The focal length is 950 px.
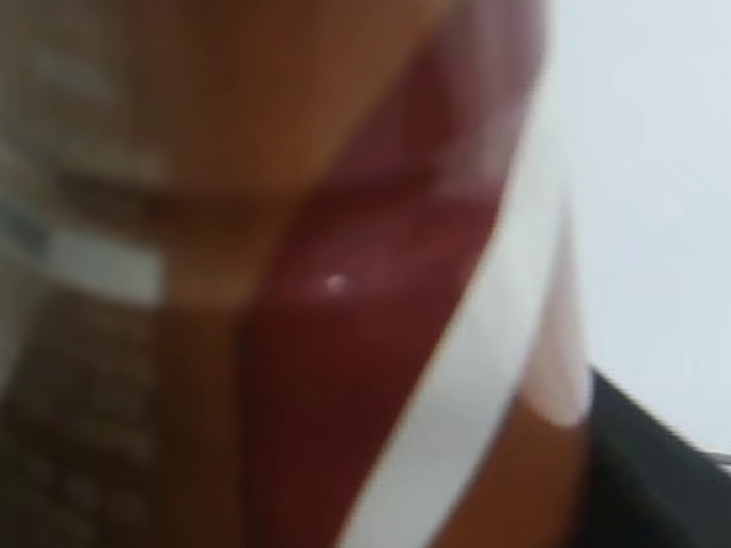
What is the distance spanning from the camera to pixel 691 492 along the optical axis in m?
0.085

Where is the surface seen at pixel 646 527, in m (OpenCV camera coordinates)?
(0.022, 0.020, 0.081)

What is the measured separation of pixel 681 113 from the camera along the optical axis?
1.872 ft

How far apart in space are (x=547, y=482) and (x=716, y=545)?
0.046ft

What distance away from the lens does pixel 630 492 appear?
85mm

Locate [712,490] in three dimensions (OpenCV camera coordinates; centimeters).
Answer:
(2.9, 1.8, 8.6)

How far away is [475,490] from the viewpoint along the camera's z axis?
0.079m

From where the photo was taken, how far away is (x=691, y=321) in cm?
61.2

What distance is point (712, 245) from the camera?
1.962ft

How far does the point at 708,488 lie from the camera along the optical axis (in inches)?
3.39

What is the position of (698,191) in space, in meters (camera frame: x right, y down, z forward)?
(0.196, -0.050, 0.587)

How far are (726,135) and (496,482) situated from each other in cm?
54.4

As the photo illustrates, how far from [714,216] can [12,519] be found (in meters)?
0.571

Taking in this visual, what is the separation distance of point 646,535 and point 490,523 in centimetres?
1.2

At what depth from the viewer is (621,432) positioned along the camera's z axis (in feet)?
0.310

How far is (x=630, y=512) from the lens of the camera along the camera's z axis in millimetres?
84
